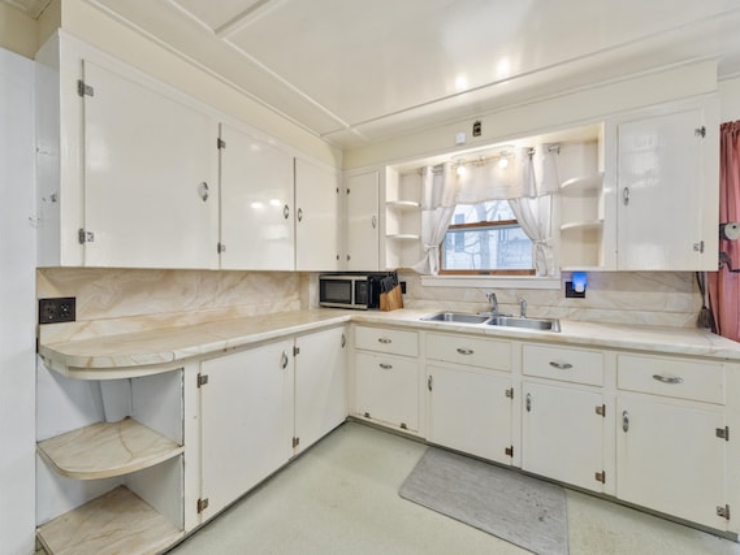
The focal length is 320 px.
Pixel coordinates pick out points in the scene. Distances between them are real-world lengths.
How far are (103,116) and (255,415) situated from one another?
1686mm

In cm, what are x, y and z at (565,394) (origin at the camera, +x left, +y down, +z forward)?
(-116, 69, 186)

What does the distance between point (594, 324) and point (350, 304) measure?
1.92 metres

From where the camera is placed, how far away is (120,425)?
1807 millimetres

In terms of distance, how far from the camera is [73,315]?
1.75m

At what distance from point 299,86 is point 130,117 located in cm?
102

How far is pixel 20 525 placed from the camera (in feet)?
5.13

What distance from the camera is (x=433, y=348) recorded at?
2.31m

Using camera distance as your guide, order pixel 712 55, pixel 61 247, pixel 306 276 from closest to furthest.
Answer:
pixel 61 247 < pixel 712 55 < pixel 306 276

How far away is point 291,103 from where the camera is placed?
7.81 ft

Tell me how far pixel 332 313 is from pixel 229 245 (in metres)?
1.00

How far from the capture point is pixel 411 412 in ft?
7.97

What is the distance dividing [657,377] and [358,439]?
1.98 m

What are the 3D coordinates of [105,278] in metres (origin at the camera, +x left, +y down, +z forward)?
(1.49, 0.01, 1.89)

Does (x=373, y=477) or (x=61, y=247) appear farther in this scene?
(x=373, y=477)

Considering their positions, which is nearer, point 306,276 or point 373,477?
point 373,477

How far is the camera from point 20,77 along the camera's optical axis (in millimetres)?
1554

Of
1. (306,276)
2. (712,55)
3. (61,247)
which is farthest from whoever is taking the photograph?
(306,276)

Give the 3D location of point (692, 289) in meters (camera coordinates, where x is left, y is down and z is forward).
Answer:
(-2.13, 0.08, 2.04)

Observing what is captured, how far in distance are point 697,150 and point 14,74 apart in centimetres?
354

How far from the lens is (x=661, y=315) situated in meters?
2.11

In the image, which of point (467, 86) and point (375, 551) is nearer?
point (375, 551)

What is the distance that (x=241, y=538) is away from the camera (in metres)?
1.64
